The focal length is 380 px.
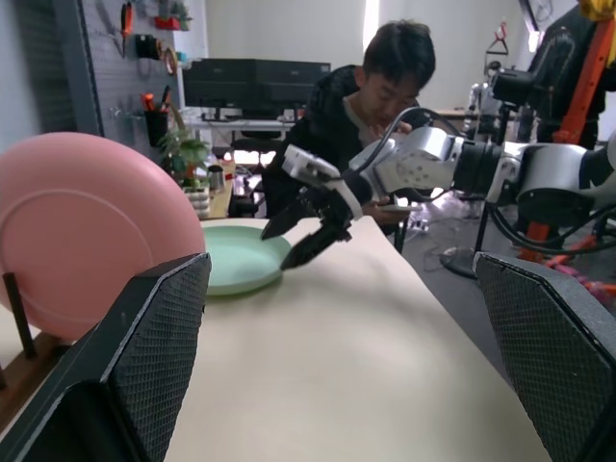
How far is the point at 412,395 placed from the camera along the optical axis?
0.317 metres

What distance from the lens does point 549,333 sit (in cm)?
7.1

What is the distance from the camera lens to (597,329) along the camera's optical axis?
0.063 m

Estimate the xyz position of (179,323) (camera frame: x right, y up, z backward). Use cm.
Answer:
(-2.7, -2.0, -8.1)

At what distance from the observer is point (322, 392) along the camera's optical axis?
318 mm

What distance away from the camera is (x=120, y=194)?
0.278 metres

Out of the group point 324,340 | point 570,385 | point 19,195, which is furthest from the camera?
point 324,340

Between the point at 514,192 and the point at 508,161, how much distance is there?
35 millimetres

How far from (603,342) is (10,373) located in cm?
38.3

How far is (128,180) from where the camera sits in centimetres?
27.7

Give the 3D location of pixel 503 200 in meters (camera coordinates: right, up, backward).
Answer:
(0.212, 0.034, -0.404)

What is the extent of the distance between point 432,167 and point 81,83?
3.109ft

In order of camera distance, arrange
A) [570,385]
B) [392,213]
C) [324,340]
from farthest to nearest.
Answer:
[392,213]
[324,340]
[570,385]

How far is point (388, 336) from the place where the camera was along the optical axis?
39.4cm

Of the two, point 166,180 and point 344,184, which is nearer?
point 166,180

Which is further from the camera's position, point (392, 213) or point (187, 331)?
point (392, 213)

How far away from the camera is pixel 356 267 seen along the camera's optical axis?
1.795 ft

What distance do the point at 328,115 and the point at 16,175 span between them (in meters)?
0.797

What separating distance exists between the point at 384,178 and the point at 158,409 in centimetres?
41.8

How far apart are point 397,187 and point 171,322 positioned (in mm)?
409

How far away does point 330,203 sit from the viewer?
1.484 ft

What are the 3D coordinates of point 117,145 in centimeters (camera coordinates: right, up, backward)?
(-14.1, 6.5, -28.0)

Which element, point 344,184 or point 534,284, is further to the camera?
point 344,184
